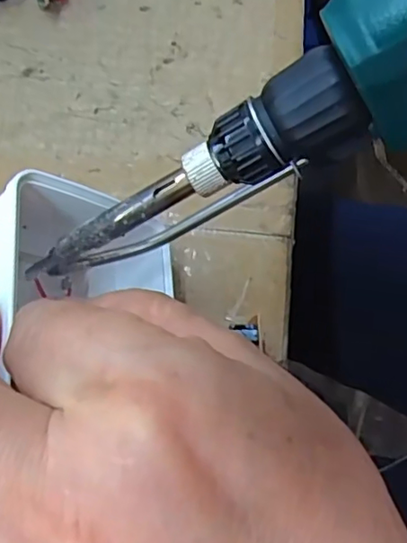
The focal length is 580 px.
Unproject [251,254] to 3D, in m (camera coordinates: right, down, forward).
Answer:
(0.017, -0.006, 0.201)

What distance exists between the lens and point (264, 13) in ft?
0.807

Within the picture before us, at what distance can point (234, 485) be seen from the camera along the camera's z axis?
9.9cm

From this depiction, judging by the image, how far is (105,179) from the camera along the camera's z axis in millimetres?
215

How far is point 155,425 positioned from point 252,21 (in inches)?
8.00

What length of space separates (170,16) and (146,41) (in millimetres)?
17

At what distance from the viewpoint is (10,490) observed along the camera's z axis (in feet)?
0.306

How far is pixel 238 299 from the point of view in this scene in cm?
19.5

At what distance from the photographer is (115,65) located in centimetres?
23.7

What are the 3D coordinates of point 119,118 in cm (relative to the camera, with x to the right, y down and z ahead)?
(-3.3, -6.0, 22.7)

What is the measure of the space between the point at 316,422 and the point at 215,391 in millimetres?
29

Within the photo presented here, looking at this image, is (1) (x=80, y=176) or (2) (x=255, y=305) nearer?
(2) (x=255, y=305)

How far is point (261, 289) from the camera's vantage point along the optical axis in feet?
0.645

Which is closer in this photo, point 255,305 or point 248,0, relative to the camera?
point 255,305

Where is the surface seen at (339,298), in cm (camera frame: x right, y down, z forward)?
(9.1, 1.8, 38.9)

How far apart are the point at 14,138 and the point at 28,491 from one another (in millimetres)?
163

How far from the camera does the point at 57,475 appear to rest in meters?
0.093

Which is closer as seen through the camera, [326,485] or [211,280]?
[326,485]

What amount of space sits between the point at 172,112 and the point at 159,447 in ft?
0.528

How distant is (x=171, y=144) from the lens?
221 mm

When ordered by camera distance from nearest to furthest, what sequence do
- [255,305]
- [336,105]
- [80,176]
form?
[336,105] < [255,305] < [80,176]

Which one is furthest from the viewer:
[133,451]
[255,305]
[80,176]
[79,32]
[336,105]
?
[79,32]

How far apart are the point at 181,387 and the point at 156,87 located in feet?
0.538
